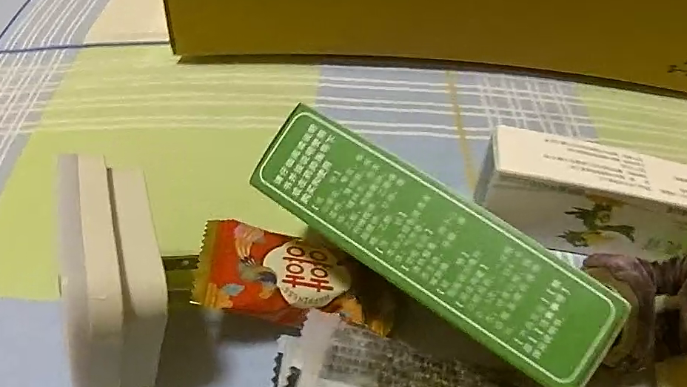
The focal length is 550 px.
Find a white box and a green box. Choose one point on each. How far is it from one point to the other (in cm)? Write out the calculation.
White box: pixel (622, 190), depth ≈ 19.6 cm
Green box: pixel (437, 250), depth ≈ 14.6 cm
Offset across the image ≈ 7.7 cm
Depth offset = 19.6 − 14.6 = 5.0 cm
Distance = √(offset across the image² + depth offset²) = √(7.7² + 5.0²) = 9.2 cm
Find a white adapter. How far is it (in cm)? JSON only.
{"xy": [111, 272], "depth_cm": 12.0}
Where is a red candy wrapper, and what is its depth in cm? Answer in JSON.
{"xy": [281, 279], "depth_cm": 17.1}
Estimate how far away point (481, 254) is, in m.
0.14
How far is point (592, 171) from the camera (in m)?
0.20
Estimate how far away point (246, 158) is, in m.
0.23
